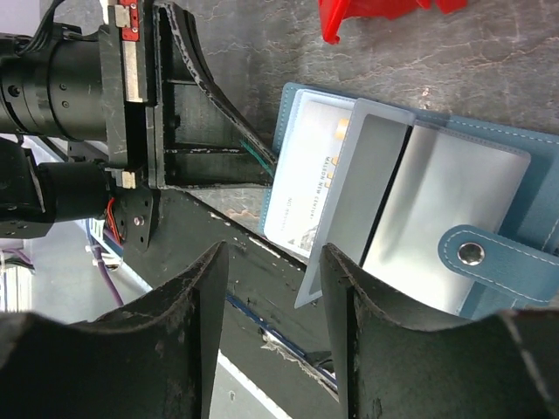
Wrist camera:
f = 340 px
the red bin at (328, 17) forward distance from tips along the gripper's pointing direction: 0.084 meters
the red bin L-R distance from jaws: 0.026 meters to the right
